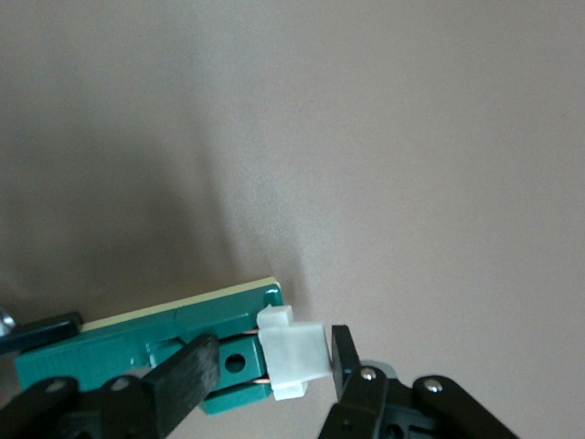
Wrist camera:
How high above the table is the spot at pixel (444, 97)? Measured up from the table, the spot at pixel (444, 97) is at 0.000 metres.
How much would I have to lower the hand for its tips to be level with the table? The tool tip's height over the table is 0.040 metres.
